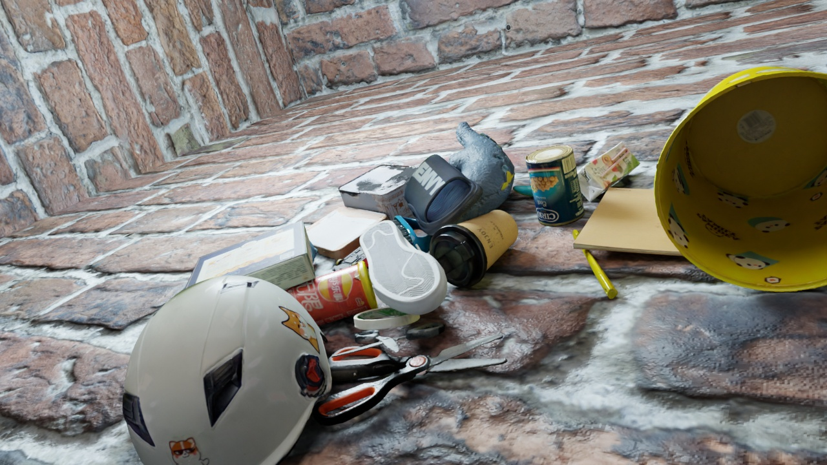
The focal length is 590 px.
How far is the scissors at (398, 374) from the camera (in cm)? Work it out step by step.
Opposite edges: (316, 406), (505, 335)
Real size across the line of sight ≈ 22.6 cm
Apparent size = √((505 - 316)² + (406 - 335)²) = 202 px
Depth = focal length × real size / apparent size = 590 × 22.6 / 202 = 66.0 cm
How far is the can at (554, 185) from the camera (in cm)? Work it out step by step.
Opposite edges: (548, 147), (562, 225)
Real size across the line of sight ≈ 12.7 cm
Apparent size = √((562 - 548)² + (225 - 147)²) = 79 px
Depth = focal length × real size / apparent size = 590 × 12.7 / 79 = 94.8 cm
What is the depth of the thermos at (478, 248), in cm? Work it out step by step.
Opposite edges: (442, 267), (514, 219)
Real size across the line of sight ≈ 12.5 cm
Apparent size = √((514 - 442)² + (267 - 219)²) = 87 px
Depth = focal length × real size / apparent size = 590 × 12.5 / 87 = 84.8 cm
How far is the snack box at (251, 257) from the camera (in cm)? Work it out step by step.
Opposite edges: (187, 286), (310, 241)
Real size across the line of sight ≈ 19.5 cm
Apparent size = √((310 - 187)² + (286 - 241)²) = 131 px
Depth = focal length × real size / apparent size = 590 × 19.5 / 131 = 87.8 cm
